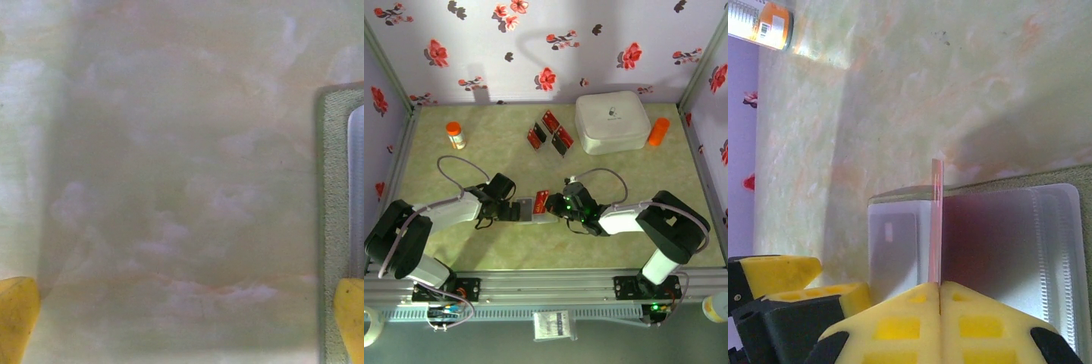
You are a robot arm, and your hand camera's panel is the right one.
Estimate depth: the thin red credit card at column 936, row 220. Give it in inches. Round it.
6

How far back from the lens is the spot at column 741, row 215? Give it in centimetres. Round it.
61

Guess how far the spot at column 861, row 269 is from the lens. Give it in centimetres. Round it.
22

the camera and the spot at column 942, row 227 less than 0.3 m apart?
yes

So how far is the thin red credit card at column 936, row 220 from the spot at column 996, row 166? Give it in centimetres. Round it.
4

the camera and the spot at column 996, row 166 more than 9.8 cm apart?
yes

